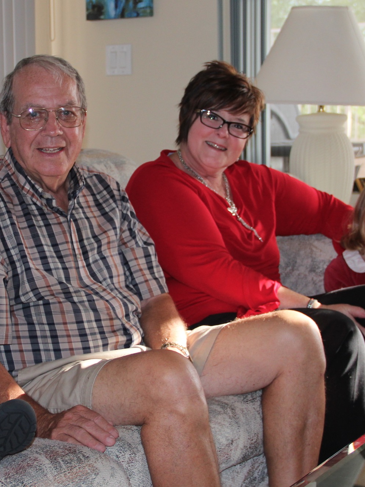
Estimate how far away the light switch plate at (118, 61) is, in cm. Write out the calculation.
Endpoints: (118, 44), (118, 75)
Real span ≈ 14.3 cm
Span in pixels = 75 − 44 = 31 px
Focal length ≈ 660 px
Distance = focal length × real span / span in pixels = 660 × 14.3 / 31 = 304.5 cm
